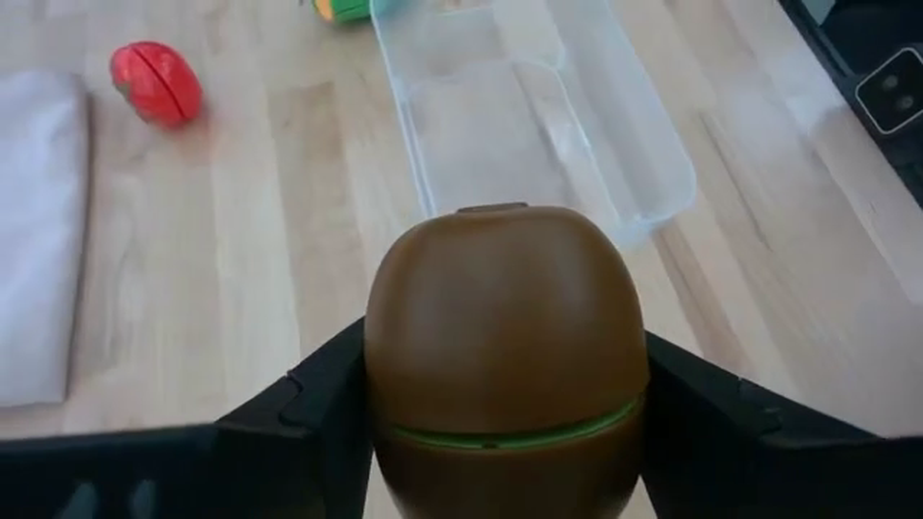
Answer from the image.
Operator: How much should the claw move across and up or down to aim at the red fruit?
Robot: Lining up the fingers on the red fruit means moving them 21.3 centimetres to the left and 6.5 centimetres up.
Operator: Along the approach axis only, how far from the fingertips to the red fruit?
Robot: The remaining forward travel before the fingers are even with the red fruit is 22.7 centimetres.
